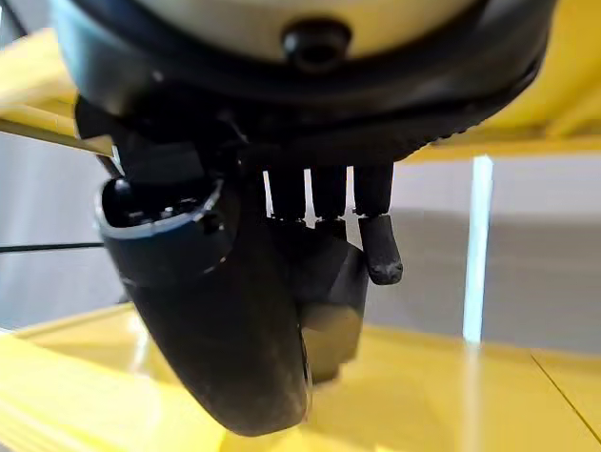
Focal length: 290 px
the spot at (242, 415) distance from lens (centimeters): 8.3
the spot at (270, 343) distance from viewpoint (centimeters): 7.5
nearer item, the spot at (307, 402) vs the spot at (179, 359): spot at (179, 359)
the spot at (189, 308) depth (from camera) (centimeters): 6.3
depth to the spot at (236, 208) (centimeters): 6.3
